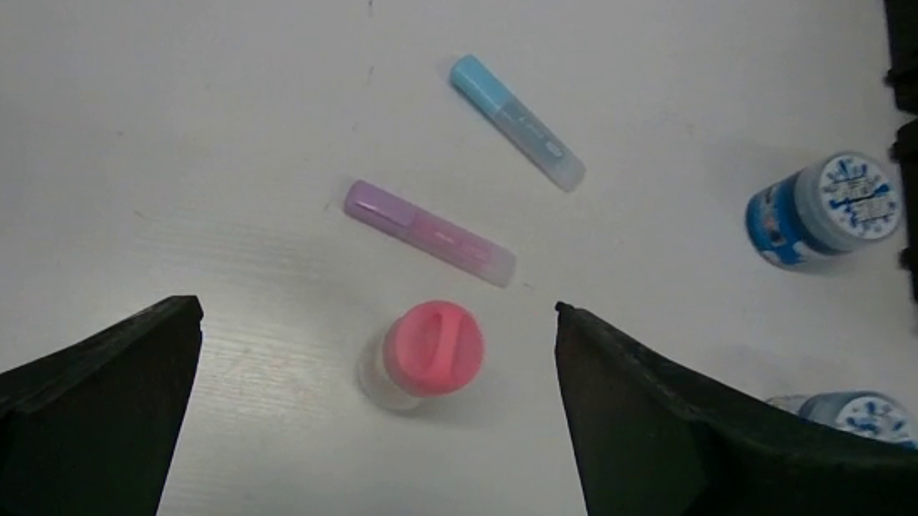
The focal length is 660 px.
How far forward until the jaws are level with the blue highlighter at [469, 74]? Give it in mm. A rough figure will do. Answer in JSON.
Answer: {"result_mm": 299}
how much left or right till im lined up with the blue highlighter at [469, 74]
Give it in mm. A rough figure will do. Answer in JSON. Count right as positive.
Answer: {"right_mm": 51}
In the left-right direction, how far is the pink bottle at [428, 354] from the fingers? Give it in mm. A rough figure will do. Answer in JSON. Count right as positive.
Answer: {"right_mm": 17}
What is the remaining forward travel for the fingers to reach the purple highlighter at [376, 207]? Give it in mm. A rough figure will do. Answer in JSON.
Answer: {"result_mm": 201}
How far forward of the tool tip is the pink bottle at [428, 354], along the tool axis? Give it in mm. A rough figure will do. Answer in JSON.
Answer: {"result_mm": 61}
